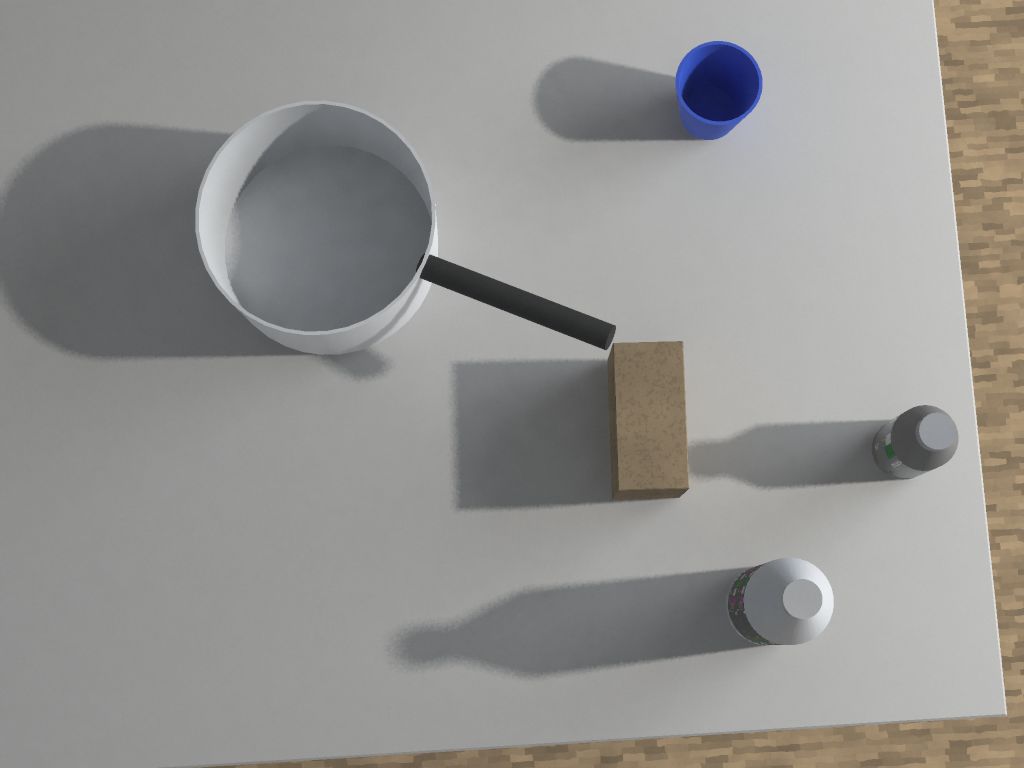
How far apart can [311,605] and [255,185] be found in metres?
0.38

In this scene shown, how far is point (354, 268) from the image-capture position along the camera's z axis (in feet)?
5.09

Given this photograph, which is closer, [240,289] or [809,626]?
[809,626]

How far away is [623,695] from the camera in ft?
4.92

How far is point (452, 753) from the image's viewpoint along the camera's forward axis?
2.32 meters

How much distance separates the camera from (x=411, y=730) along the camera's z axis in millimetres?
1496

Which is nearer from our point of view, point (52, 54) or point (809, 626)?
point (809, 626)

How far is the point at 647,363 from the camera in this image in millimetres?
1450

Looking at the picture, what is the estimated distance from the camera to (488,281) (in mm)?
1428

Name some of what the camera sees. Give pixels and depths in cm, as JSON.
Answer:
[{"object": "pot", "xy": [338, 234], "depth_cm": 155.7}, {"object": "cup", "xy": [716, 88], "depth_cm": 157.6}]

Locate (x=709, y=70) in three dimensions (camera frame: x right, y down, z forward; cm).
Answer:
(17.5, -27.8, 154.7)

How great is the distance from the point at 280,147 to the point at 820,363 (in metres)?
0.52

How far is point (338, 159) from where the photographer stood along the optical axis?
1.57 meters

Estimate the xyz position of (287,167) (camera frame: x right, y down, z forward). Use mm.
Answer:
(-202, -195, 1566)

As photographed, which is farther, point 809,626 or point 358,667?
point 358,667

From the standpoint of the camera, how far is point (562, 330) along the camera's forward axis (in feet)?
4.63

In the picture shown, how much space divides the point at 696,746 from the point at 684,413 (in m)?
0.99

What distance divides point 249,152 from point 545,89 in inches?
10.86
